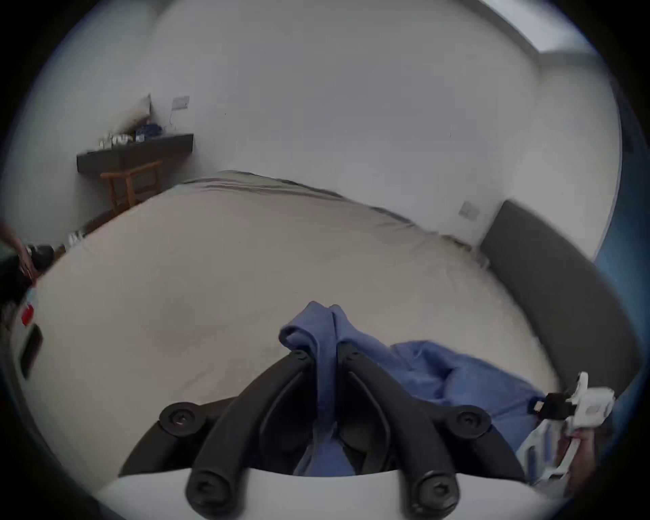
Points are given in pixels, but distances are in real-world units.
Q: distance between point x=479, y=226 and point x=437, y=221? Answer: 38.6cm
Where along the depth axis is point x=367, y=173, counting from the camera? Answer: 105.4cm
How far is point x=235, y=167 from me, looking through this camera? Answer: 108.9cm
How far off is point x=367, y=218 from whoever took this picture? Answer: 96.3cm
